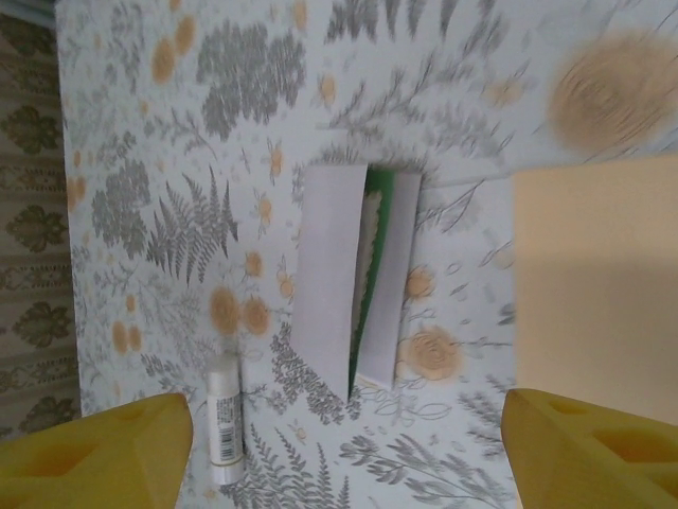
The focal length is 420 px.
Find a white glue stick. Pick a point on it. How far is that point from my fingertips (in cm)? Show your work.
Where the fingertips would meet: at (347, 411), depth ≈ 9.3 cm
White glue stick: at (225, 418), depth ≈ 31.6 cm
Forward = object depth - fingertip depth = 31.6 - 9.3 = 22.3 cm
Right of the fingertips ≈ -9.1 cm
Down from the fingertips ≈ 9.0 cm
Total distance = sqrt(forward^2 + right^2 + down^2) = sqrt(22.3^2 + (-9.1)^2 + 9.0^2) = 25.7 cm
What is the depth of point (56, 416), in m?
0.617
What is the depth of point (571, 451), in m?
0.068
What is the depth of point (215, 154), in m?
0.336
